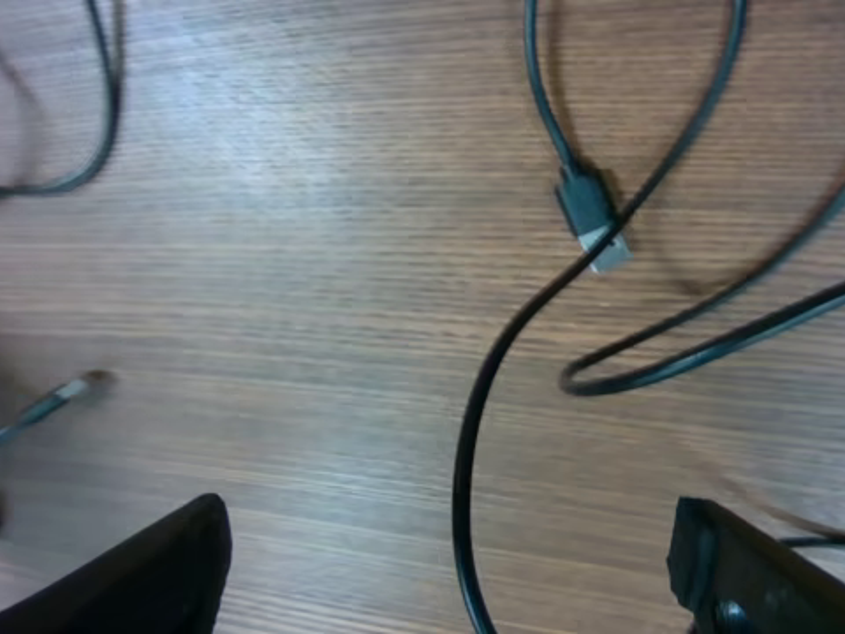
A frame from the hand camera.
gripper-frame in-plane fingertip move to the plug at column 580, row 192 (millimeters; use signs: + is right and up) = [+37, +32]
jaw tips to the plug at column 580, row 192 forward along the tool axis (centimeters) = 10.4
